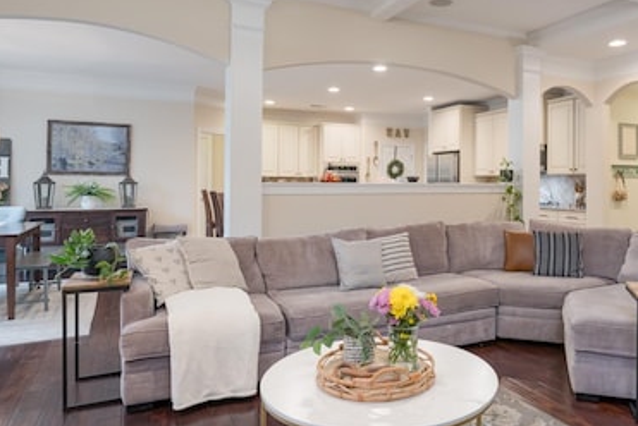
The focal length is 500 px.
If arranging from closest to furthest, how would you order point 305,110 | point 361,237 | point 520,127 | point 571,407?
point 571,407, point 361,237, point 520,127, point 305,110

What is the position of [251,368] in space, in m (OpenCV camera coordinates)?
(-0.36, 0.90, 3.07)

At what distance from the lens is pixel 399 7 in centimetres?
413

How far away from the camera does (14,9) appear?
366cm

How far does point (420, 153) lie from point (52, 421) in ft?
27.5

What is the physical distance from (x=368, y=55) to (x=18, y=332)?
3751 mm

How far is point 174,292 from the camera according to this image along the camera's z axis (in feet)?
11.0

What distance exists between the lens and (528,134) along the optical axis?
5095mm

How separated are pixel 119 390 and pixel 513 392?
7.77ft

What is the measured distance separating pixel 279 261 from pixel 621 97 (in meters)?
5.04

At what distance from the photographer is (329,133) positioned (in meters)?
9.78

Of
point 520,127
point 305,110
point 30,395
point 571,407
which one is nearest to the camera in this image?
point 571,407

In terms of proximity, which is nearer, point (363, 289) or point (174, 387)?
point (174, 387)

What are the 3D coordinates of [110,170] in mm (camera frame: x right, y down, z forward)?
(-2908, -633, 7895)

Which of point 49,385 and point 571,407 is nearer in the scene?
point 571,407

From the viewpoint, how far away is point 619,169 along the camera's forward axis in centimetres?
589

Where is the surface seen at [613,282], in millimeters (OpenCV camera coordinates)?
(2424, 579, 3786)

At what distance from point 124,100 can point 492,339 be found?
6403 mm

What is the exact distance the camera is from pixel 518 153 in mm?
5198

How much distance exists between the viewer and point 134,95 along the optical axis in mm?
7940

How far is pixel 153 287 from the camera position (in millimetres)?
3320

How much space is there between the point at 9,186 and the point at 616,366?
755cm

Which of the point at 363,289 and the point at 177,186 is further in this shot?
the point at 177,186
